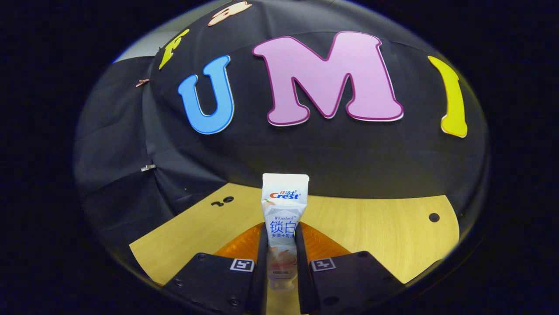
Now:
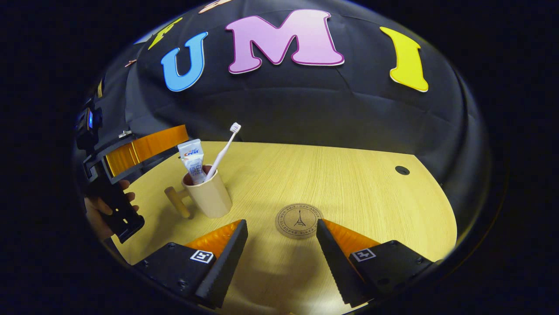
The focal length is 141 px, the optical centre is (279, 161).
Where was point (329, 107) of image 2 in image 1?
[380, 166]
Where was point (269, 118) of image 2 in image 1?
[316, 175]
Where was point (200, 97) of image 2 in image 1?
[233, 145]
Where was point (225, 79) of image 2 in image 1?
[263, 129]
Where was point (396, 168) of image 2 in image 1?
[430, 216]
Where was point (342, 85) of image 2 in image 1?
[396, 143]
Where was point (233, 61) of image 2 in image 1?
[273, 107]
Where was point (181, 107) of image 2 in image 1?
[210, 150]
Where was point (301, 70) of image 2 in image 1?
[356, 126]
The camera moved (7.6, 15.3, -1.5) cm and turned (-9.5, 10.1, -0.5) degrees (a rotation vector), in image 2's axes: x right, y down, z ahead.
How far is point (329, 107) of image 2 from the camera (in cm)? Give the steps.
In image 1: (380, 166)
Lens distortion: too large to triangulate
Estimated depth ≈ 39.8 cm
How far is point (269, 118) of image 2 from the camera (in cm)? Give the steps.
In image 1: (316, 175)
Lens distortion: too large to triangulate
Estimated depth ≈ 49.0 cm
